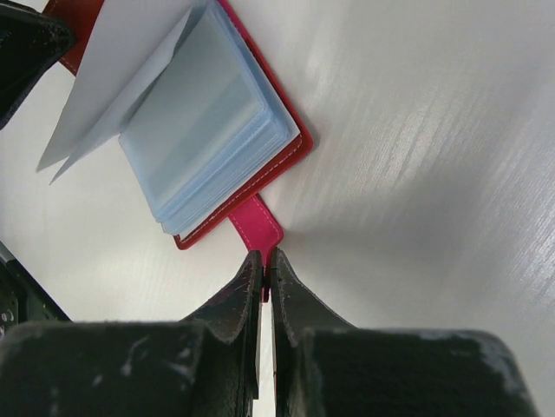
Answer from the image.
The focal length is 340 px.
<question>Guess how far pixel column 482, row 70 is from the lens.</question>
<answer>Looks like 10.8cm.</answer>
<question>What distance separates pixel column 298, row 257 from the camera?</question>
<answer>16.1cm or so.</answer>
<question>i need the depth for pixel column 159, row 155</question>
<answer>Somewhere near 18.3cm.</answer>
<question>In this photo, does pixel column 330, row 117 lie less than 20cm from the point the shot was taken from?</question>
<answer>yep</answer>
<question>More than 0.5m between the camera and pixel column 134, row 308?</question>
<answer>nope</answer>
